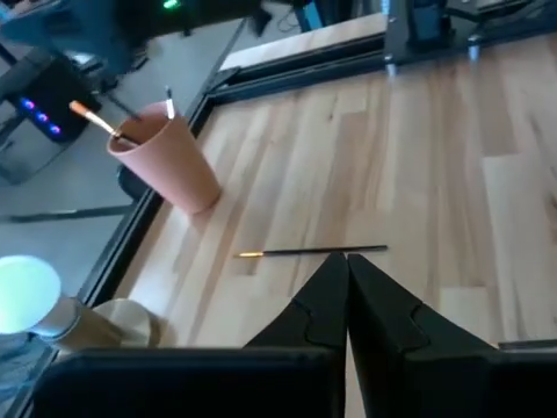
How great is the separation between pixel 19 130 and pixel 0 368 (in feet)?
8.635

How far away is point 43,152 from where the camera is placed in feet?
10.886

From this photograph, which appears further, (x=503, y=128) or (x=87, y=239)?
(x=87, y=239)

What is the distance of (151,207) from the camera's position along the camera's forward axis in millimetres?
526

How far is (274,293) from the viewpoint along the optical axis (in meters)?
0.363

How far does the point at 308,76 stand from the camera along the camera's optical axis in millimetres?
580

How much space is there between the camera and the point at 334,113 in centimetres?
51.4

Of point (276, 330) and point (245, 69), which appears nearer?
point (276, 330)

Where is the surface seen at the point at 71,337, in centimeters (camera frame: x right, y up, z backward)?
(-17.2, -10.8, -32.9)

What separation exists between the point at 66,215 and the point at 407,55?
8.097 ft

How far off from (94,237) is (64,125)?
1.579m

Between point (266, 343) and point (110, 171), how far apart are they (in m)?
2.791

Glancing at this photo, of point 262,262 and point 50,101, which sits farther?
point 50,101

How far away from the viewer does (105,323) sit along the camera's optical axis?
364mm

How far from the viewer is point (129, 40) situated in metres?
0.284

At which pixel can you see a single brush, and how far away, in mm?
(312, 251), 376 mm

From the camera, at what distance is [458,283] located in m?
0.291

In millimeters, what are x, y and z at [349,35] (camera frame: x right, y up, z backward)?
(119, 288, -616)
